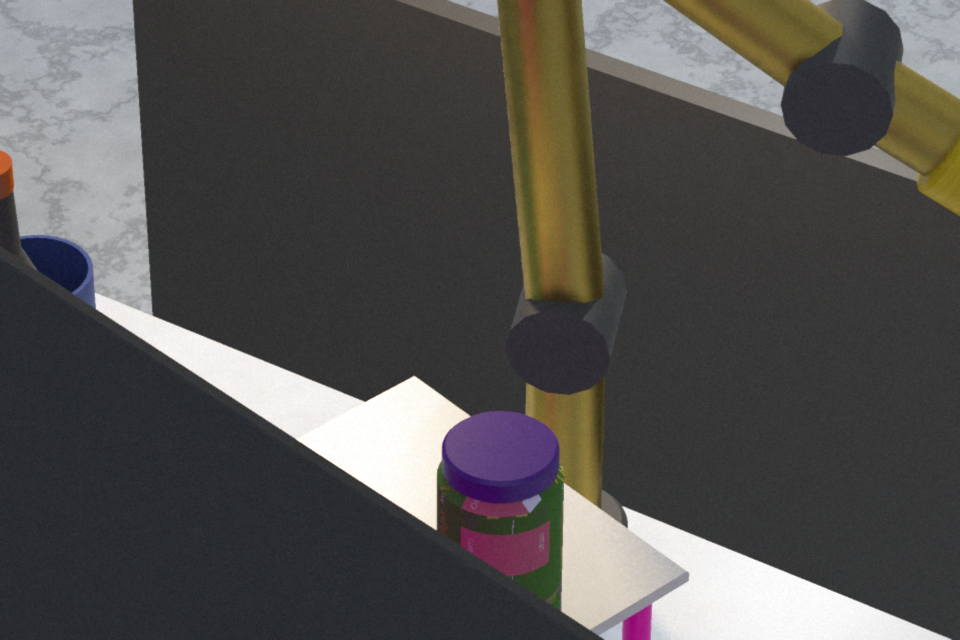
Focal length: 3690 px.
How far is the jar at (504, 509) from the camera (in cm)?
188.9
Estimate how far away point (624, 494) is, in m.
2.80
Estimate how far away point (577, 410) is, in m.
2.23
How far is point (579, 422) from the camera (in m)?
2.23
